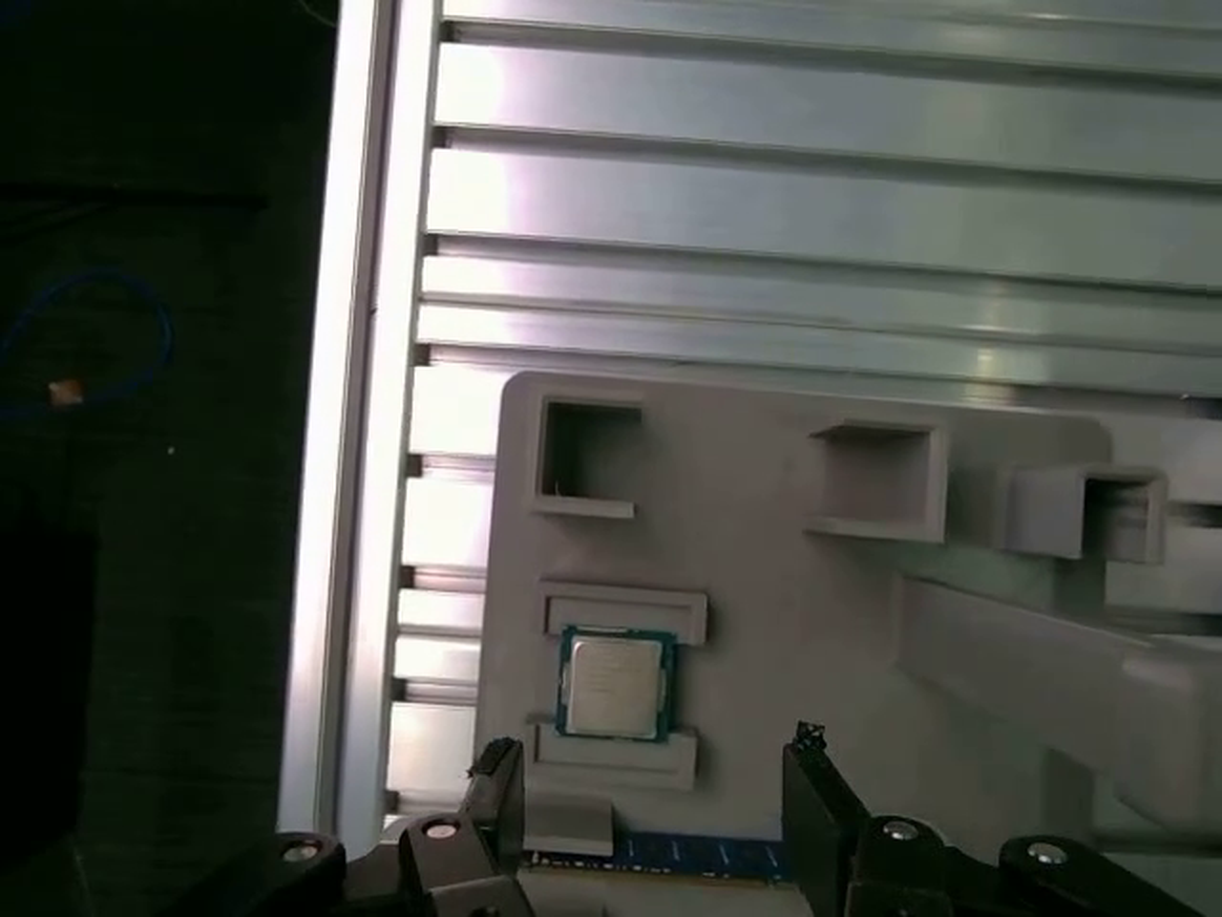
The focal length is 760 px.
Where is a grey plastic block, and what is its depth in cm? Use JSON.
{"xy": [566, 602], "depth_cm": 25.5}
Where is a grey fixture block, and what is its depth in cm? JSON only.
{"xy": [884, 467], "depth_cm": 25.8}
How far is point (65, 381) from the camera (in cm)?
113.6
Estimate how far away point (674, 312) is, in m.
0.276
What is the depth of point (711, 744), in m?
0.263
